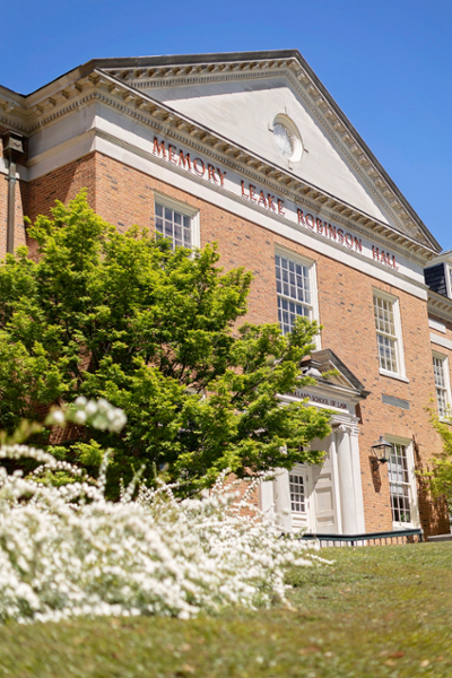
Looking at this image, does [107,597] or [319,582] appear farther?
[319,582]

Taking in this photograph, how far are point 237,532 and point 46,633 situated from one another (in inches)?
126

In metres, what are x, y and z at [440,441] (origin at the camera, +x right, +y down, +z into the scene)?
(6.55, 3.13, 23.66)

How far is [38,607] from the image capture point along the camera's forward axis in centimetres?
495

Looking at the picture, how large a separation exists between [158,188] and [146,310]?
5.43m

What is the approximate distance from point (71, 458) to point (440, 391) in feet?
58.3

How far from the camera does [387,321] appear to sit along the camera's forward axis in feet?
76.8

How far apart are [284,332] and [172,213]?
4.19m

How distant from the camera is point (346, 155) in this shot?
23.5m

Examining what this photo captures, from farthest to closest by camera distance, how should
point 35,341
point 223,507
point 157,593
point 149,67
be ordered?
point 149,67 > point 35,341 > point 223,507 > point 157,593

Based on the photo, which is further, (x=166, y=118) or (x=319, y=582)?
(x=166, y=118)

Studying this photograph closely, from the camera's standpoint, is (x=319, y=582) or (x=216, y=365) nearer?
(x=319, y=582)

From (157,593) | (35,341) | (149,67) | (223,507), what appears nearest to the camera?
(157,593)

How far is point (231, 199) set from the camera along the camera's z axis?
18.3 meters

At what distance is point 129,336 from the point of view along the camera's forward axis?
12.0 metres

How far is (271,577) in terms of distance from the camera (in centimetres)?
745

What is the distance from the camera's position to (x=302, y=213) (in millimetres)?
20672

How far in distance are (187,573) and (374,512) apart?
15039mm

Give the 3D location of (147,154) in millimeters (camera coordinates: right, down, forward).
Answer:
(-1653, -3890, 16281)

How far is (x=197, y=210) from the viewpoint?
1736 cm

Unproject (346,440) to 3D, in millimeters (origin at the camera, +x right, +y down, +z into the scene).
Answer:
(3042, 2556, 19547)

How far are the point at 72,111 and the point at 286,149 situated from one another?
7.30 meters

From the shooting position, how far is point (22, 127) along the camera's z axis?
16.7 meters
